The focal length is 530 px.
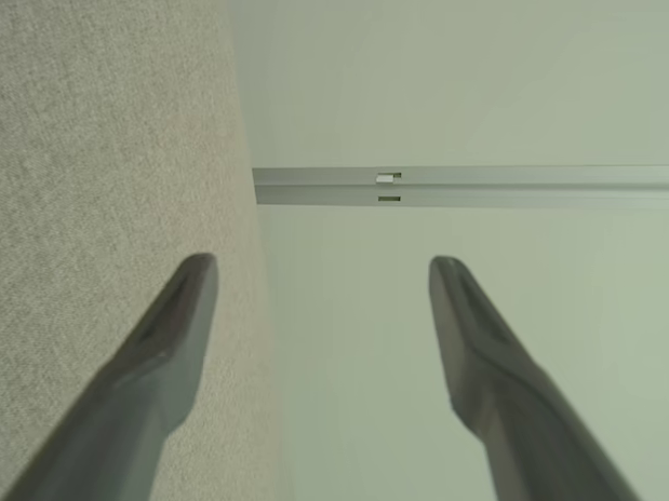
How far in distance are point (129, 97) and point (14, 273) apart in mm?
100

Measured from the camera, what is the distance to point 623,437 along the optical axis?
98.9 centimetres

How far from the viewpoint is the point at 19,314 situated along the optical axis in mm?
172

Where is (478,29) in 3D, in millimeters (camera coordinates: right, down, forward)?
(181, -280, 671)

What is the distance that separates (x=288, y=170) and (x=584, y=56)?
42.4 centimetres

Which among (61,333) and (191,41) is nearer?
(61,333)

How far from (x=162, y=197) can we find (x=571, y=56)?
0.60 metres

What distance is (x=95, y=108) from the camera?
8.19 inches

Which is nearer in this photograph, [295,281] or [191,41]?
[191,41]

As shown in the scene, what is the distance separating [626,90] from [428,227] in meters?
0.32

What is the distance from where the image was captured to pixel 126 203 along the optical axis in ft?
0.76

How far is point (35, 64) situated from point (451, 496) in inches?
45.83

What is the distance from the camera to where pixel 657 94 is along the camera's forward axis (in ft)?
2.25

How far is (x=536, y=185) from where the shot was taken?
76.9 cm

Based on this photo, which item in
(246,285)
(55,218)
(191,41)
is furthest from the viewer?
(246,285)

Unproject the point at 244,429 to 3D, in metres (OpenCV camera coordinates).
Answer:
(-0.072, 0.143, 0.421)

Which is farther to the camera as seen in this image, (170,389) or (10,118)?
(10,118)

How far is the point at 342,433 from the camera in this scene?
1068 millimetres

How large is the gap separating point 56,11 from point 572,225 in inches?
30.04

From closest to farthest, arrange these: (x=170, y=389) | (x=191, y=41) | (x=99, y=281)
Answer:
(x=170, y=389), (x=99, y=281), (x=191, y=41)

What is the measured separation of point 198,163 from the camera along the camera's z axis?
31.4 centimetres

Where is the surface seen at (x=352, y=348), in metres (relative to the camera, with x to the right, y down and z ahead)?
(0.033, 0.175, 0.956)

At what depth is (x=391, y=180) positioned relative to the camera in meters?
0.79
